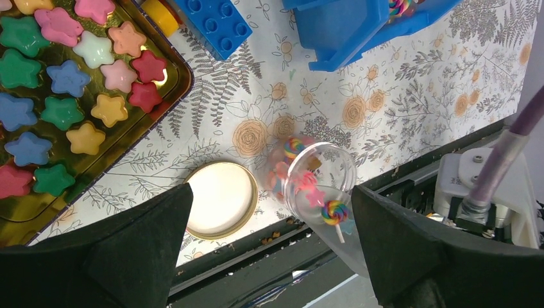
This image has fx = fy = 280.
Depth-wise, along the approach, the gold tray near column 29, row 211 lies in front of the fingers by 16 millimetres.
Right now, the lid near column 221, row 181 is 142 millimetres from the gripper tips.
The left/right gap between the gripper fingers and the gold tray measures 177 millimetres left.
